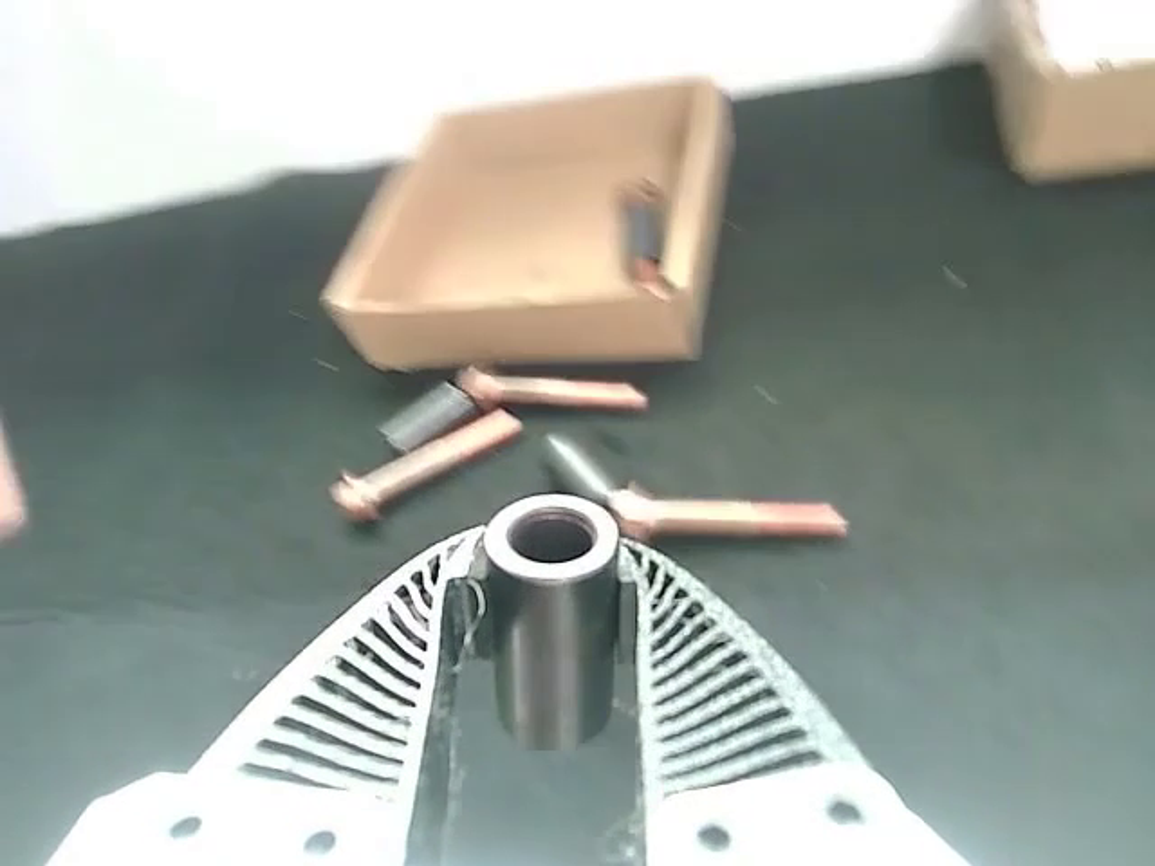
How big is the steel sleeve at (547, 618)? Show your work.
True span ≈ 4.3 cm
Edges: (544, 749), (550, 495)
Span in the image = √((550 - 544)² + (749 - 495)²) = 254 px
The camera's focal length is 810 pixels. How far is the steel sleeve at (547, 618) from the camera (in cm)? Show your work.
Depth = focal length × true span / span in the image = 810 × 4.3 / 254 = 13.7 cm
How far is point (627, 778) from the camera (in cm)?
24.2
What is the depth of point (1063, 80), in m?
0.315
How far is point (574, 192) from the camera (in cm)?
41.6
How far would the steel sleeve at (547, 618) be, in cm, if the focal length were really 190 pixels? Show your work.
Depth = focal length × true span / span in the image = 190 × 4.3 / 254 = 3.2 cm
